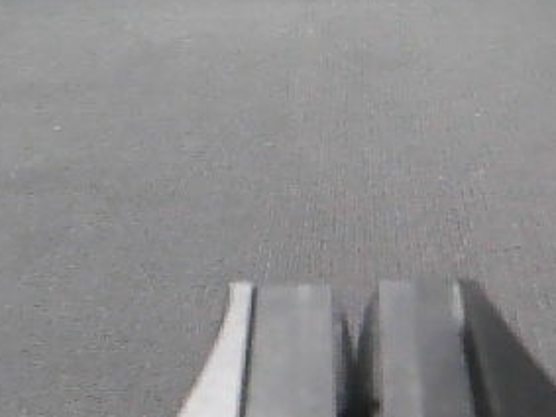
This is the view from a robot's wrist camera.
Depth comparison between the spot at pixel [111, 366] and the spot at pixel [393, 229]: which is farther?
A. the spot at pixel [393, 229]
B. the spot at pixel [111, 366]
A. the spot at pixel [393, 229]
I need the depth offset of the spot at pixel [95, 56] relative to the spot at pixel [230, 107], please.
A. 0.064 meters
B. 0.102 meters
B. 0.102 meters
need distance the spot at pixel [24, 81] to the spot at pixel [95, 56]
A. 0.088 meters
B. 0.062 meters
B. 0.062 meters
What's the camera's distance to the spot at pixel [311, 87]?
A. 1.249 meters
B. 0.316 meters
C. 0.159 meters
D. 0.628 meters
D. 0.628 meters
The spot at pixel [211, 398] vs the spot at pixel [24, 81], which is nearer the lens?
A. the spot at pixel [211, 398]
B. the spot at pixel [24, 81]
A. the spot at pixel [211, 398]
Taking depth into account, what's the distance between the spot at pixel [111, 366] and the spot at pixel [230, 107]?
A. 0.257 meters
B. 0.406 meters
A. 0.257 meters
